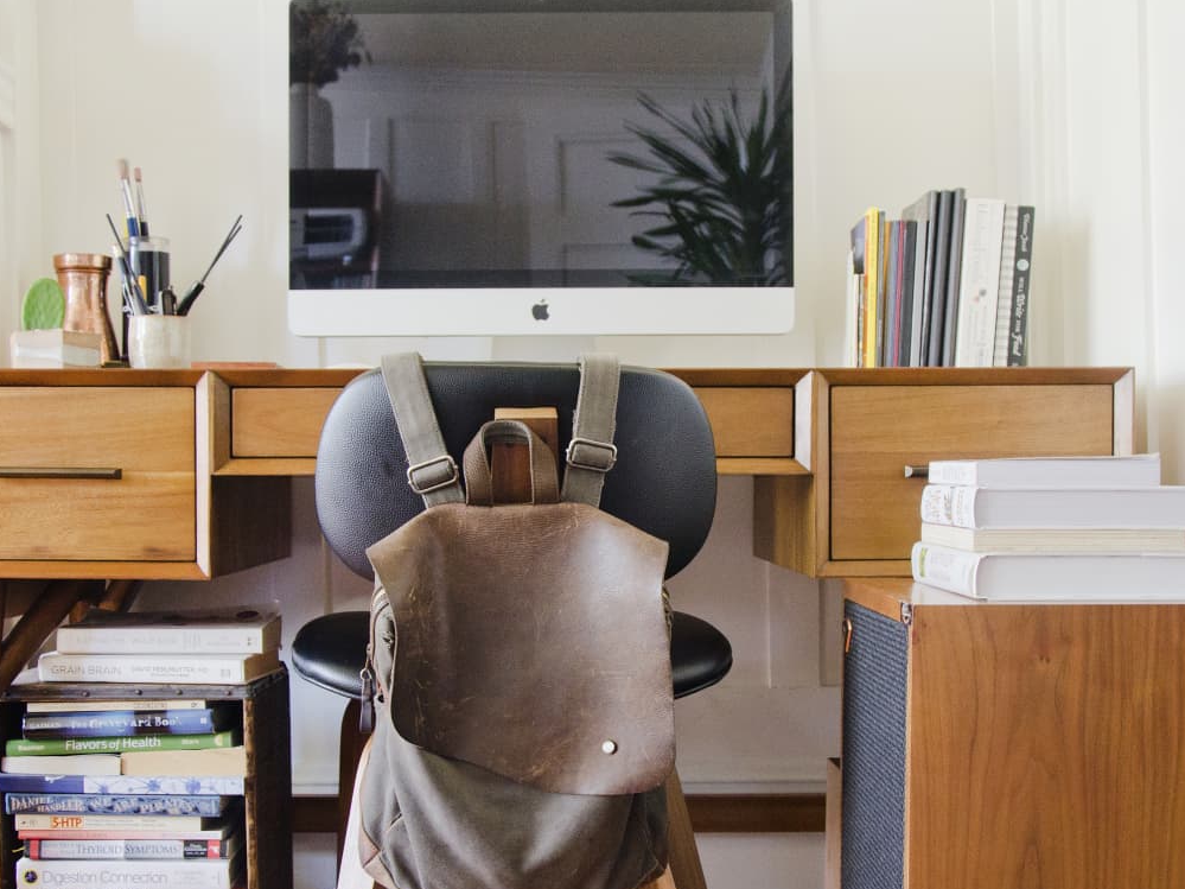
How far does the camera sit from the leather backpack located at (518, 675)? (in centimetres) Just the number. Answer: 175.2
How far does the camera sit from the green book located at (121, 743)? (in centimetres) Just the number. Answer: 209.6
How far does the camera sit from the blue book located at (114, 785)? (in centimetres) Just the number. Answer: 209.2
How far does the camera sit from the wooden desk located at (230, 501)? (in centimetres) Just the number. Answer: 209.7
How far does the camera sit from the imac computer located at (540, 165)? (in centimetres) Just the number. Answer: 228.1
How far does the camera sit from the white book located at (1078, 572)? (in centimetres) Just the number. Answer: 167.4
